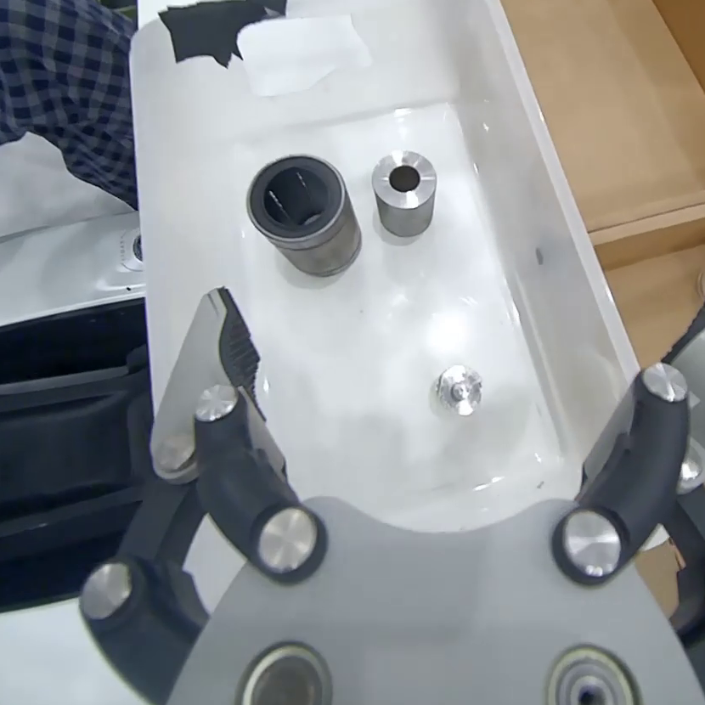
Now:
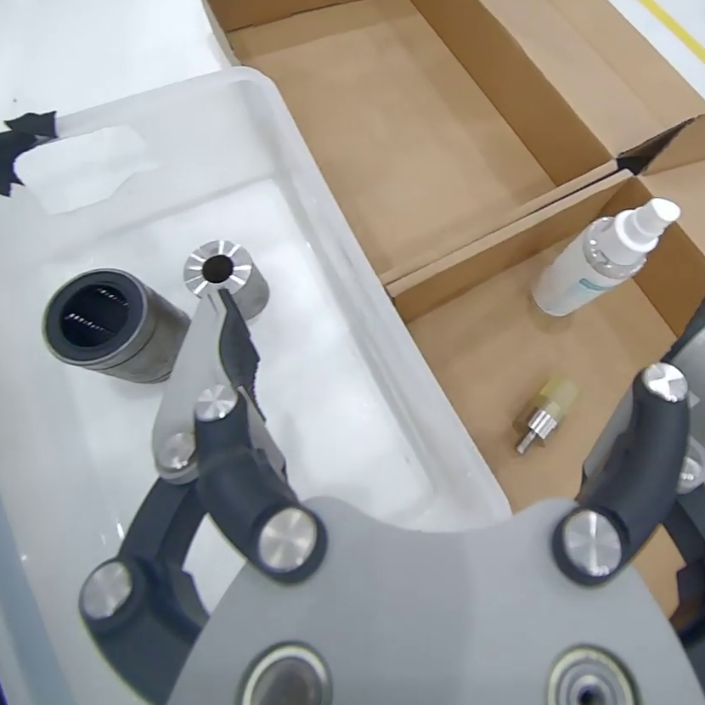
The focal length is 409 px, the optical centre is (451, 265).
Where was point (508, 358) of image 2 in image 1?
[659, 343]
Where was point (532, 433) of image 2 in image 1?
hidden
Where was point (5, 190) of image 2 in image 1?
[224, 60]
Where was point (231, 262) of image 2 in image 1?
[417, 174]
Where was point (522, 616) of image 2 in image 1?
on the gripper
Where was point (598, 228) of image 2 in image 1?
out of view
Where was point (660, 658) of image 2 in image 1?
on the gripper
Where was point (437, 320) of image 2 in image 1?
hidden
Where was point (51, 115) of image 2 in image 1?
out of view
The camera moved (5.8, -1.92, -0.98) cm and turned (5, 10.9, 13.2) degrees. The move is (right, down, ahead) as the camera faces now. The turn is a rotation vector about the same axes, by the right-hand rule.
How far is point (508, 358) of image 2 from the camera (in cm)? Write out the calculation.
Same point in image 1: (659, 343)
Lens distortion: too large to triangulate
Estimated depth: about 29.8 cm
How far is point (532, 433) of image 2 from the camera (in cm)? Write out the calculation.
Same point in image 1: hidden, so can't triangulate
Estimated depth: about 26.4 cm
